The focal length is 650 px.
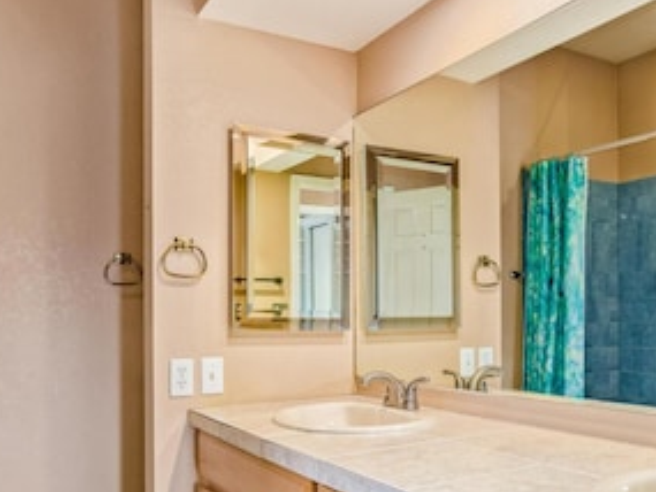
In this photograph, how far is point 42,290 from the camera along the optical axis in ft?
8.51

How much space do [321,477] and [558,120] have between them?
3.64 feet

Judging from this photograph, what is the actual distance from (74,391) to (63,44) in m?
1.32

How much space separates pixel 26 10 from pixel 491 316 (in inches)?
81.4

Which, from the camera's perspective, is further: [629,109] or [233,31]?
[233,31]

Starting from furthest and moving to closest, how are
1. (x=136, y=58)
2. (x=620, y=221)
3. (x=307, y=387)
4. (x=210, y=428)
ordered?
(x=136, y=58), (x=307, y=387), (x=210, y=428), (x=620, y=221)

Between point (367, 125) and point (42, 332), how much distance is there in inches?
56.5

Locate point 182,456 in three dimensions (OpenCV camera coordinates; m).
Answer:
(-0.44, 0.66, 2.04)

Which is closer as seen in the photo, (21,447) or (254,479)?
(254,479)

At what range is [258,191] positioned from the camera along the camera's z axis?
7.45 ft

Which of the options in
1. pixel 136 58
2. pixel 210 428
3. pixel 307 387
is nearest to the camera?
pixel 210 428

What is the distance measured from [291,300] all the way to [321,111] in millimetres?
690

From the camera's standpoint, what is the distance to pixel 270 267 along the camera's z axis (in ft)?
7.40

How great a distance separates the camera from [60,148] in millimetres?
2682

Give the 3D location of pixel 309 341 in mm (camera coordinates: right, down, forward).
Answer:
(-54, 344, 2299)

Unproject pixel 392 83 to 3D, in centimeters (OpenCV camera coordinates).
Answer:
(23, -54, 228)

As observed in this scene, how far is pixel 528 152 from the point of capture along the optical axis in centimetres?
184

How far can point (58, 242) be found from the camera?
2638 mm

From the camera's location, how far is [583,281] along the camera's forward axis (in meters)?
1.59

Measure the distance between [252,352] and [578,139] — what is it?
1.22m

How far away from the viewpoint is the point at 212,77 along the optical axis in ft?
7.39

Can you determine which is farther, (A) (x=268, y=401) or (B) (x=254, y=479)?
(A) (x=268, y=401)

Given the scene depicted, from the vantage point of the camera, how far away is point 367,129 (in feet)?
8.00
